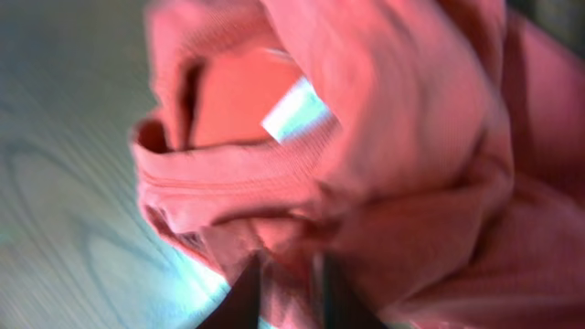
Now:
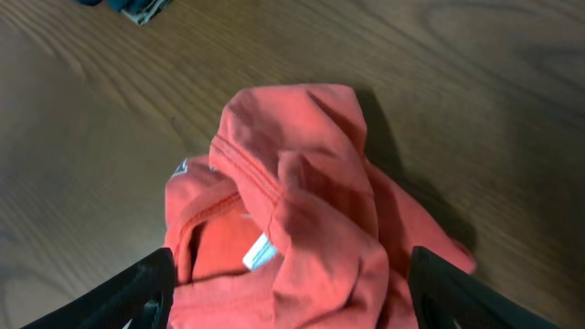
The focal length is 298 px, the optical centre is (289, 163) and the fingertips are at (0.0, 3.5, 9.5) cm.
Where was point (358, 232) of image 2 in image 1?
[479, 65]
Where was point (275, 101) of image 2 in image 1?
out of view
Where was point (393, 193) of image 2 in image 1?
[522, 35]
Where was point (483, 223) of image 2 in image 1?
out of view
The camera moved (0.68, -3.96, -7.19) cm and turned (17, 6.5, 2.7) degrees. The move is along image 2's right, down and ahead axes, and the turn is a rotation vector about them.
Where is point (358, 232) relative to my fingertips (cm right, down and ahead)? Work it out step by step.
In image 1: (479, 65)
Lens distortion: small
With the camera's turn undone = (479, 65) rotated by (-17, -6.5, -2.7) degrees = (424, 153)
Shift in y = 153 - 232 = -79 px
Pixels from centre = 153 - 163 = -10 px
Depth = (focal length × move down - pixels from centre × move ahead) / shift = (298 × (-3.96) - (-10) × (-7.19)) / (-79) = (-1180.08 - 71.9) / (-79) = -1251.98 / (-79) = 15.8 cm
Right of the camera = (x - centre x) × depth / focal length = (358 - 289) × 15.8 / 298 = 3.7 cm
Down from the camera = (y - centre y) × depth / focal length = (232 - 163) × 15.8 / 298 = 3.7 cm
Offset = (right, down, depth) - fingertips = (3.7, 3.7, 15.8) - (0.0, 3.5, 9.5) = (3.7, 0.2, 6.3) cm
Is that point where the fingertips would close? no
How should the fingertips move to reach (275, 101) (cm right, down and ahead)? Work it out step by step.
In image 1: out of view, so can't triangulate
Estimated depth ≈ 21.2 cm
Right of the camera = (x - centre x) × depth / focal length = (275 - 289) × 21.2 / 298 = -1.0 cm
Down from the camera = (y - centre y) × depth / focal length = (101 - 163) × 21.2 / 298 = -4.4 cm
Offset = (right, down, depth) - fingertips = (-1.0, -4.4, 21.2) - (0.0, 3.5, 9.5) = (-1.0, -7.9, 11.7) cm
Is that point where the fingertips would close? no
